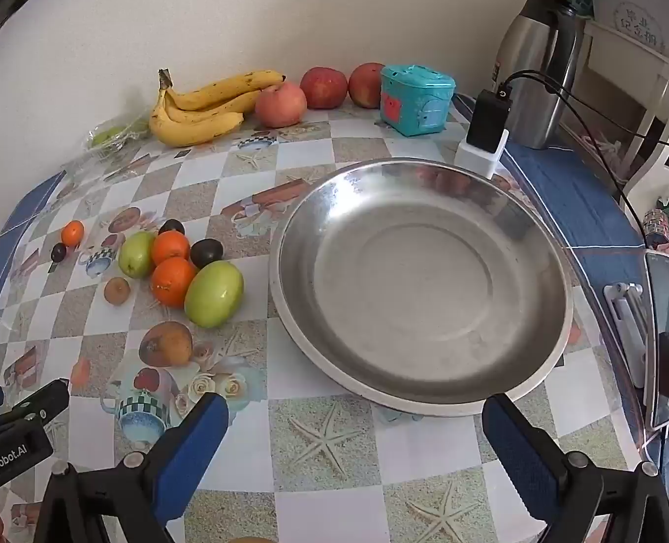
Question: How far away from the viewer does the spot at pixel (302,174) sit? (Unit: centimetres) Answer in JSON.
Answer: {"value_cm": 31.9}

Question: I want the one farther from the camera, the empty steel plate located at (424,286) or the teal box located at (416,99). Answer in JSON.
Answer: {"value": "teal box"}

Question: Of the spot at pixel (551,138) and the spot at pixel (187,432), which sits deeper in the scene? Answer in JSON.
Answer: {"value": "spot at pixel (551,138)"}

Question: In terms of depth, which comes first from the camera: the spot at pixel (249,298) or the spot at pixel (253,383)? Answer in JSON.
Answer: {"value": "spot at pixel (253,383)"}

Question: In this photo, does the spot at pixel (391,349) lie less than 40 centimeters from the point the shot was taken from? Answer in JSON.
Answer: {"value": true}

